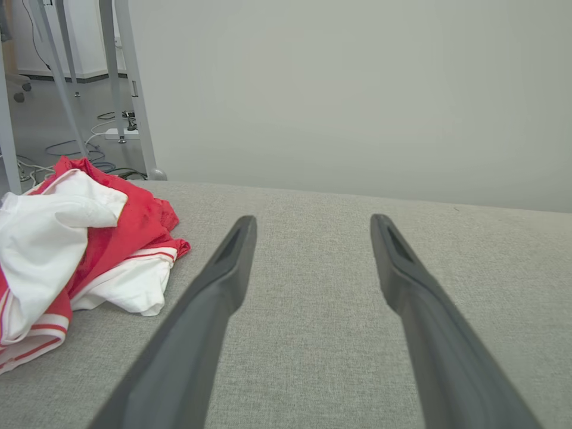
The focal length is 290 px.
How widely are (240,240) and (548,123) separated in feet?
2.52

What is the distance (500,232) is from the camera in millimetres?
392

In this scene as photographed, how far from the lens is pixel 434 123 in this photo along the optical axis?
23.63 inches

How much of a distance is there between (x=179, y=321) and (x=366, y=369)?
20.4 cm

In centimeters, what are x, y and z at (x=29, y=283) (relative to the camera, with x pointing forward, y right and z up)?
(20.4, -17.7, -4.8)

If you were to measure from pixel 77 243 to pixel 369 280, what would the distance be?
261 millimetres

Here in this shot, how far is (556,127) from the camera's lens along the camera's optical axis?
56.8 centimetres

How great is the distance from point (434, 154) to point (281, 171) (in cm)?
35.6

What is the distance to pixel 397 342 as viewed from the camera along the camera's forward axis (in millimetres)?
242

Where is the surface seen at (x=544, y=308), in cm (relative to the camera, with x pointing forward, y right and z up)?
(27.6, 26.2, -9.6)

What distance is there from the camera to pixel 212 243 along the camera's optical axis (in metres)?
0.34

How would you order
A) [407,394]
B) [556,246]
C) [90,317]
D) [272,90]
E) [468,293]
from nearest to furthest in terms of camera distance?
[407,394] → [90,317] → [468,293] → [556,246] → [272,90]

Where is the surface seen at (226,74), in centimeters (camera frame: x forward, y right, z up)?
(60.3, -12.5, 29.4)

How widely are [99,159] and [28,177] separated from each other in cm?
27.4

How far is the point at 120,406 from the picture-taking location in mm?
53

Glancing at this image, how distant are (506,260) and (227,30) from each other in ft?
1.99

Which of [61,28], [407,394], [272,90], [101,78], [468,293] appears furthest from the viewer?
[101,78]

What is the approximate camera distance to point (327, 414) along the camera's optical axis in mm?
201

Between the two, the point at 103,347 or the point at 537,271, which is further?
the point at 537,271

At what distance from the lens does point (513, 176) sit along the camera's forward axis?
639 mm

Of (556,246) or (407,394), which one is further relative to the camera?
(556,246)

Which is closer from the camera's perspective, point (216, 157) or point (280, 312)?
point (280, 312)

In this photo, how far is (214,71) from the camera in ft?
1.98
